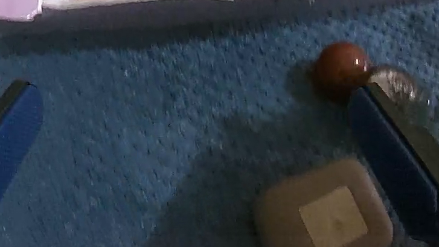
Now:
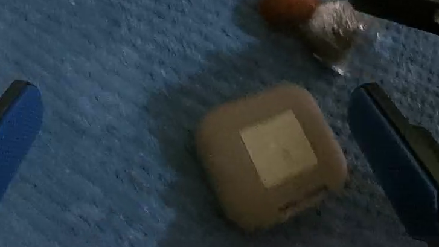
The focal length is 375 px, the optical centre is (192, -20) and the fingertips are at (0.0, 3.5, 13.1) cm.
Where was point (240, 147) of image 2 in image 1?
[296, 219]
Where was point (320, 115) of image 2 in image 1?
[371, 186]
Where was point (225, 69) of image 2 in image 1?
[281, 140]
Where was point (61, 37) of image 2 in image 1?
[117, 112]
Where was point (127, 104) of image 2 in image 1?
[186, 179]
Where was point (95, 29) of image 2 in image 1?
[151, 103]
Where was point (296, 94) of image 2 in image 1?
[350, 166]
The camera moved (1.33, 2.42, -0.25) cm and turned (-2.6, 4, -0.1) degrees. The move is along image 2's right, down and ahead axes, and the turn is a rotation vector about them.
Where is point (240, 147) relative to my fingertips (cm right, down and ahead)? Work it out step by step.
Same point in image 1: (296, 219)
Lens distortion: too large to triangulate
Estimated depth ≈ 11.6 cm
Right of the camera ≈ 1.6 cm
Down from the camera ≈ 5.6 cm
From the fingertips = (right, down, depth) − fingertips = (1.6, 5.6, 11.6) − (0.0, 3.5, 13.1) = (1.6, 2.1, -1.5) cm
Between the fingers? maybe
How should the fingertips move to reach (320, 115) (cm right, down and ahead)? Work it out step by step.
Same point in image 1: (371, 186)
Lens distortion: too large to triangulate
Estimated depth ≈ 12.7 cm
Right of the camera ≈ 4.7 cm
Down from the camera ≈ 5.0 cm
From the fingertips = (right, down, depth) − fingertips = (4.7, 5.0, 12.7) − (0.0, 3.5, 13.1) = (4.7, 1.5, -0.4) cm
Between the fingers? maybe
